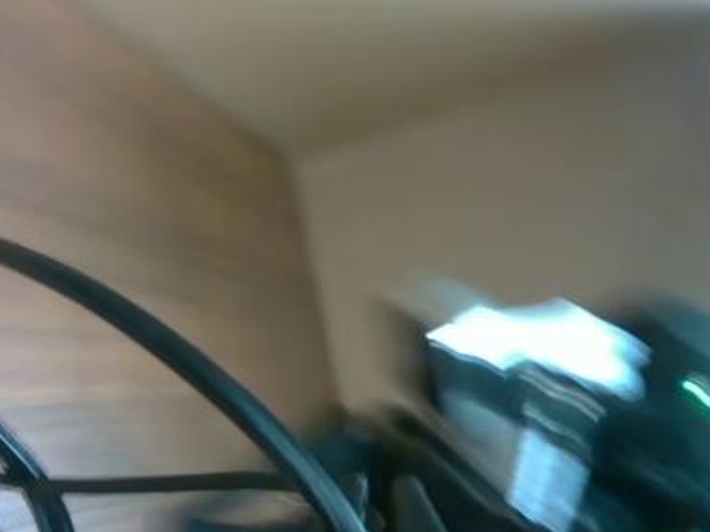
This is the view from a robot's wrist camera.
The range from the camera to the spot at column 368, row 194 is 106.4 centimeters.
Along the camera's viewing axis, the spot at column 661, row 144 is 93.3 centimeters out.
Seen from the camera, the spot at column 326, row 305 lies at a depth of 105.5 centimeters.
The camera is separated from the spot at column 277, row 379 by 81.8 centimeters.
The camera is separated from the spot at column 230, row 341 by 72.5 centimeters.
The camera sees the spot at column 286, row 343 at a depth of 87.3 centimeters.
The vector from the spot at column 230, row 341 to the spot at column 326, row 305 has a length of 34.4 centimeters.
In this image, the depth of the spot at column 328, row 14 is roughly 73.2 centimeters.
